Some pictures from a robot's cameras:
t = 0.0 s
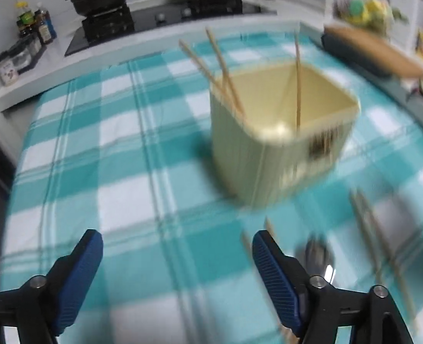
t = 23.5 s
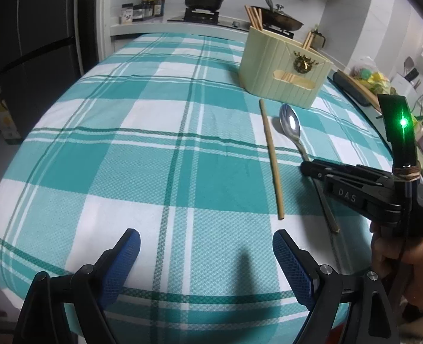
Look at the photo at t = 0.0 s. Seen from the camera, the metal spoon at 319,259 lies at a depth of 226 mm.
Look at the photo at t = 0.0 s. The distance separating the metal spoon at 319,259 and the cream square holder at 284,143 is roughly 130 mm.
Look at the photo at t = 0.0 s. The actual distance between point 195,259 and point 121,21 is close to 842 mm.
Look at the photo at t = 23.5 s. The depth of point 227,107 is 276 mm.
